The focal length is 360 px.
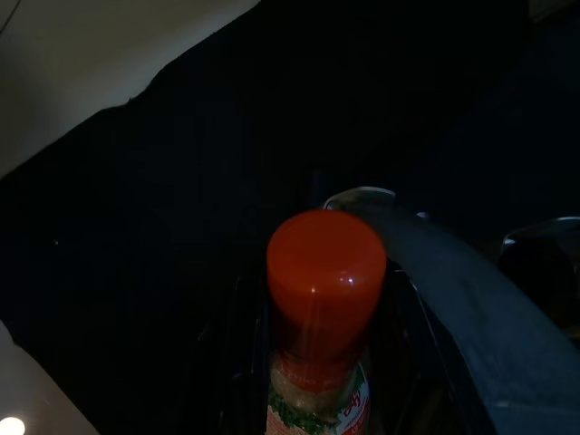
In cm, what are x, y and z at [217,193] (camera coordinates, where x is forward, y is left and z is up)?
(55.2, 11.2, 3.8)

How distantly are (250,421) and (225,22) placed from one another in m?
0.559

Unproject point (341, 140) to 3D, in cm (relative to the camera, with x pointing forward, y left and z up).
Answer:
(55.9, -7.7, 12.0)

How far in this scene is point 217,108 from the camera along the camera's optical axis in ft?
1.743

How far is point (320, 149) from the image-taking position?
55.8cm

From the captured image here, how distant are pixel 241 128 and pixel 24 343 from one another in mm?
462

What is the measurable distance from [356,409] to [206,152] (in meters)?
0.484

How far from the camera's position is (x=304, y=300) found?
7.2 cm

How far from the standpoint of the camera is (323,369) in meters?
0.090

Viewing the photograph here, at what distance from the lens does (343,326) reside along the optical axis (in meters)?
0.077

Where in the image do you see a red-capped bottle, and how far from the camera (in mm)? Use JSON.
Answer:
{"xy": [325, 271], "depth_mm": 73}

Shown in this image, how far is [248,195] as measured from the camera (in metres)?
0.558

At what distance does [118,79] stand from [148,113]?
62 mm

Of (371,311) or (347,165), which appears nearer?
(371,311)

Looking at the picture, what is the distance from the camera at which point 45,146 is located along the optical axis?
1.682 ft

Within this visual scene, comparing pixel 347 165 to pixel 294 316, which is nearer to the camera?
pixel 294 316

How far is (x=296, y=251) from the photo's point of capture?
7.8cm
